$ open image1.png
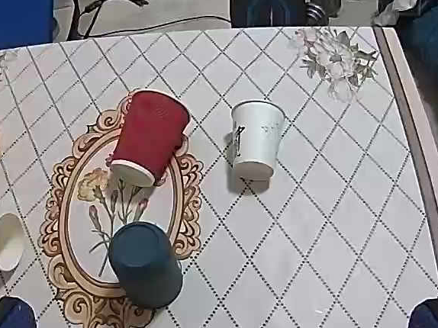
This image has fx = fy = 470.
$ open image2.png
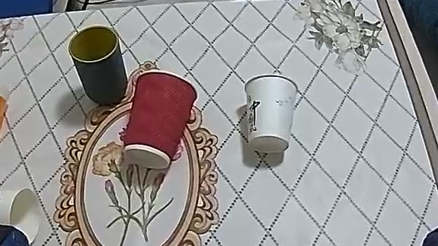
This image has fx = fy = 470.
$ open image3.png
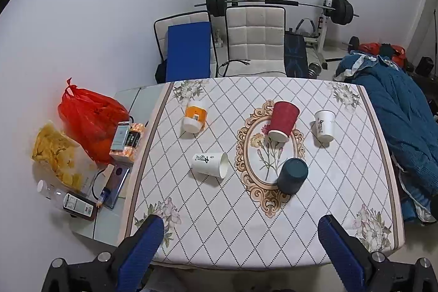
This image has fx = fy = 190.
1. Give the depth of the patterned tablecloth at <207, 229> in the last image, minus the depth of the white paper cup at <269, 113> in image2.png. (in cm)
-11.4 cm
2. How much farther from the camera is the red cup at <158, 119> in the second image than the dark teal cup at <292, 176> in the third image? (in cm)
15.3 cm
